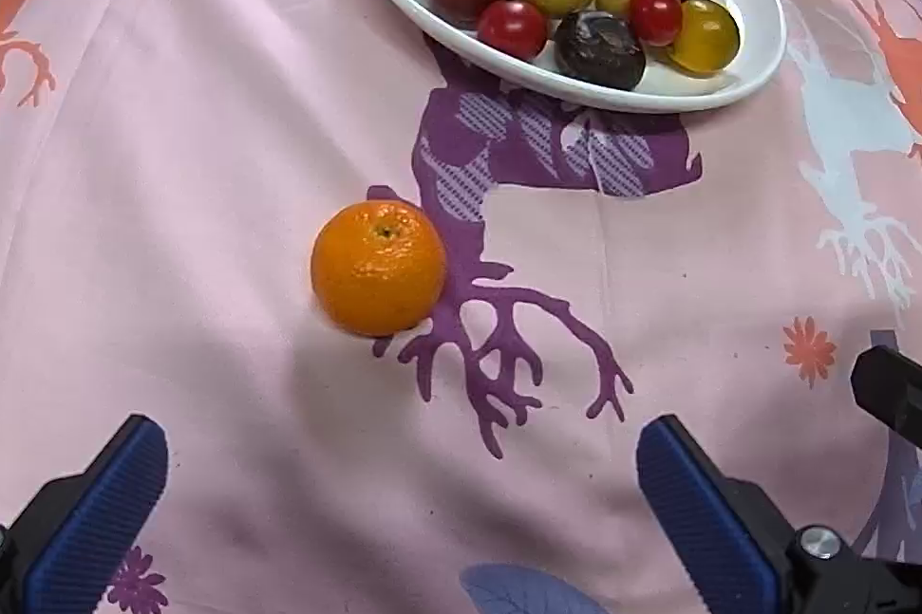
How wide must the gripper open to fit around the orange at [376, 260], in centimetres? 4.5 centimetres
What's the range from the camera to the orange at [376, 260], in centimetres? 18.7 centimetres
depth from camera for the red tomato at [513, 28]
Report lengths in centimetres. 23.8 centimetres
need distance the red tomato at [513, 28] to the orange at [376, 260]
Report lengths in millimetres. 126 millimetres
